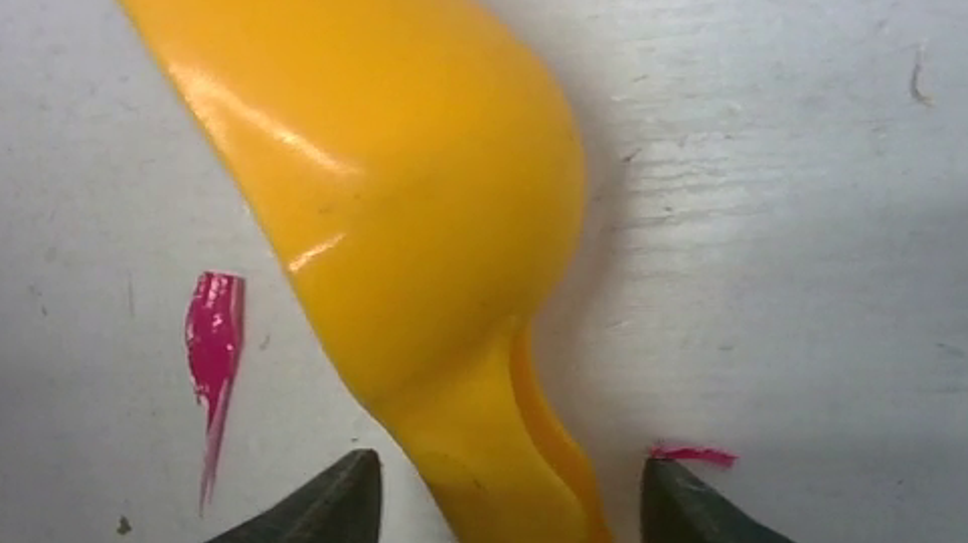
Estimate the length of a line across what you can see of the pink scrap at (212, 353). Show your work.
True span ≈ 5.3 cm
Endpoints: (207, 503), (216, 272)
Apparent span = √((216 - 207)² + (503 - 272)²) = 231 px
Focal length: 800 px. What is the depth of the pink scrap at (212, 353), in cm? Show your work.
Depth = focal length · true span / apparent span = 800 · 5.3 / 231 = 18.4 cm
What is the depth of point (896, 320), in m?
0.139
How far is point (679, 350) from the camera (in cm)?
15.0
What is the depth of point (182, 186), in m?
0.173
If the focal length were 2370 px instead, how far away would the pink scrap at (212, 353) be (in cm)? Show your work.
Depth = focal length · true span / apparent span = 2370 · 5.3 / 231 = 54.4 cm
